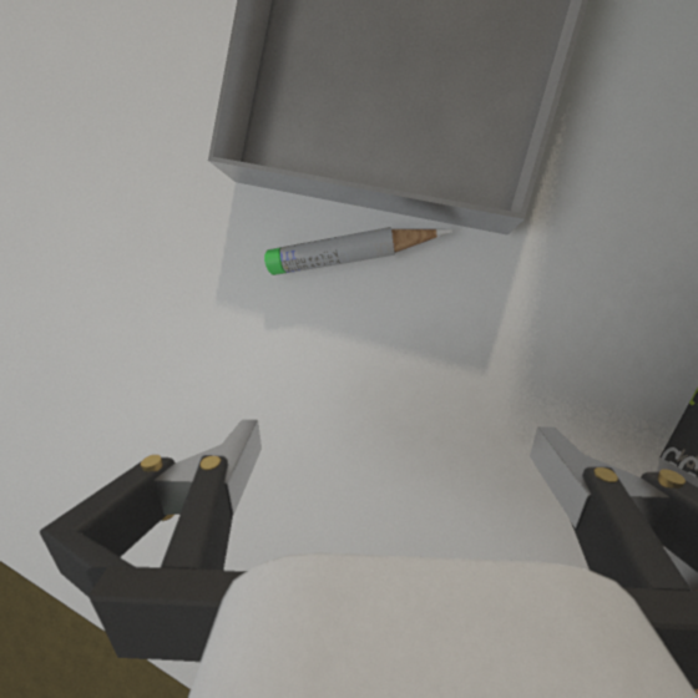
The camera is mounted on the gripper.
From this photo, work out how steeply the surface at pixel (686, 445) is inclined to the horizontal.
~90°.
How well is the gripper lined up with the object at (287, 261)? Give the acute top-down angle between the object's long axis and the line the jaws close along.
~8°.
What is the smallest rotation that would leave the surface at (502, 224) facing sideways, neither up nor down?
~0°.
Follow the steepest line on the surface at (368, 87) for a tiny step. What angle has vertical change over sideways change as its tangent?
~0°.
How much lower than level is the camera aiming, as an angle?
~78°.
